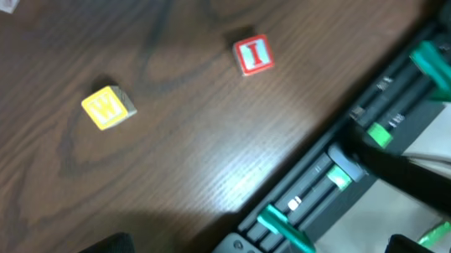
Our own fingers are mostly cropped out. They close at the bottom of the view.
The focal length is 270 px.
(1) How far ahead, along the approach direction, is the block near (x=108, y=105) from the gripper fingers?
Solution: 6.5 in
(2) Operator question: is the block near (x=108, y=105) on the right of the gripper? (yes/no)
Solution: no
